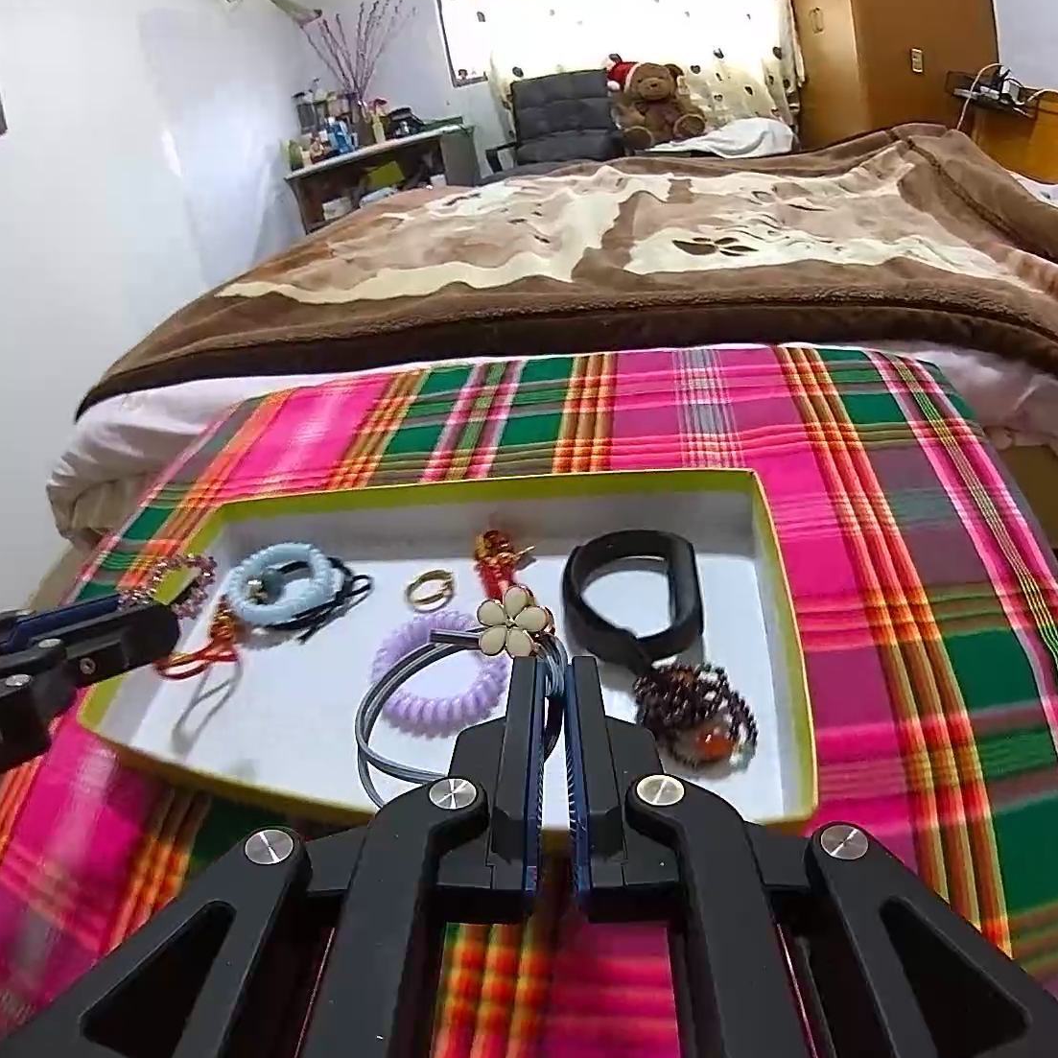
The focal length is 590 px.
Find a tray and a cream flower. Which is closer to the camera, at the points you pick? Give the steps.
Tray: at (261, 730), depth ≈ 21.2 cm
Cream flower: at (505, 622), depth ≈ 12.9 cm
Comparison: 12.9 < 21.2
Closer to the camera: cream flower
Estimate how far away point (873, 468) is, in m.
0.27
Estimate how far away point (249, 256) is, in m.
1.87
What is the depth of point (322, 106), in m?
2.05
